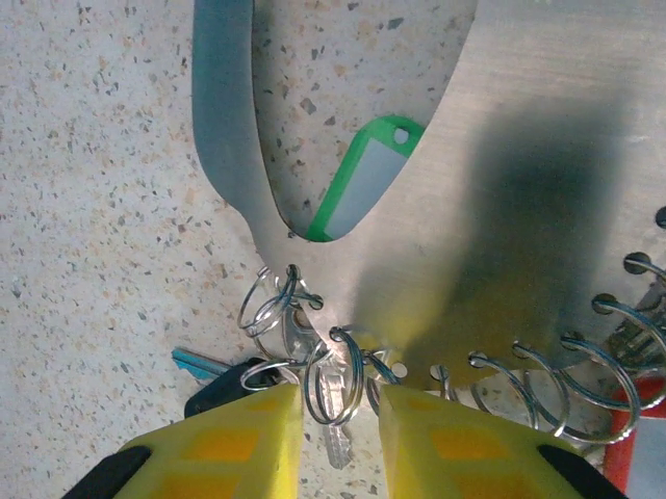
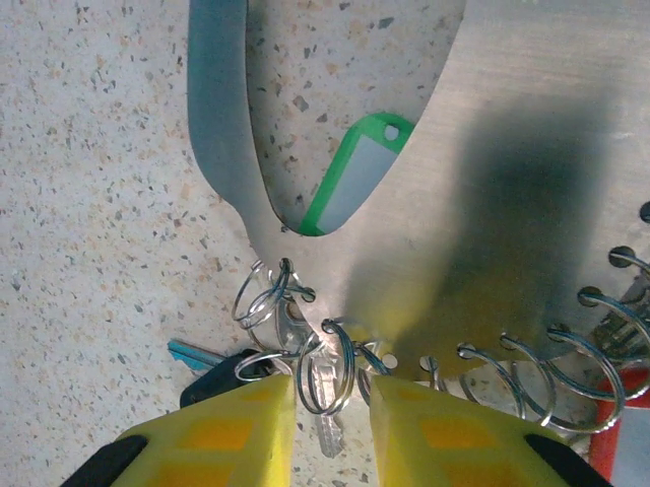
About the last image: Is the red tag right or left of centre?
right

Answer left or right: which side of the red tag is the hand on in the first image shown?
left

